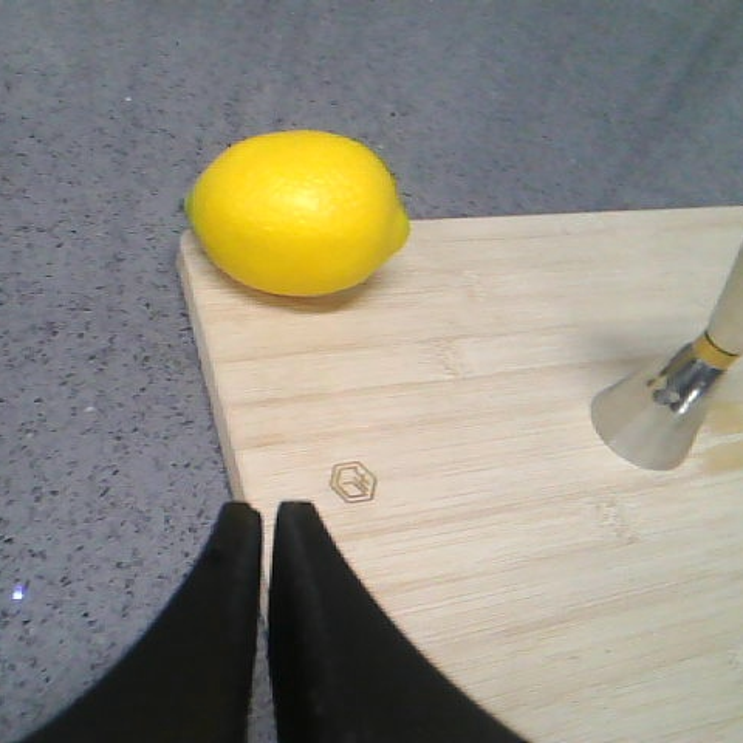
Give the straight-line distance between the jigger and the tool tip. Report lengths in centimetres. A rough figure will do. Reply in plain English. Around 23 centimeters to the jigger.
